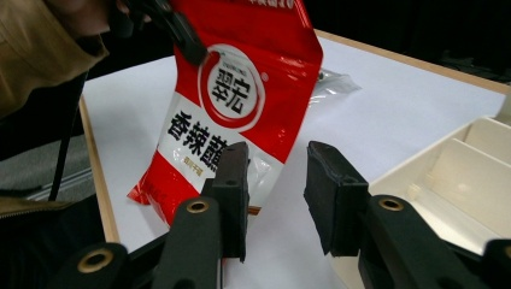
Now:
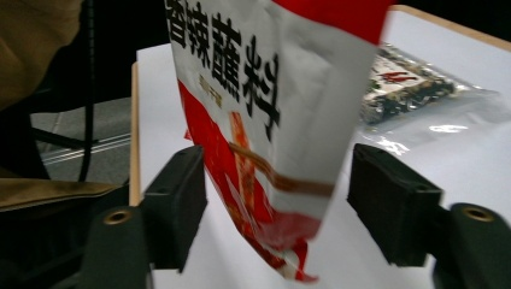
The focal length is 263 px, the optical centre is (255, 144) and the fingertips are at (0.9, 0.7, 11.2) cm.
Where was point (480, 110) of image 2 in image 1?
[336, 86]
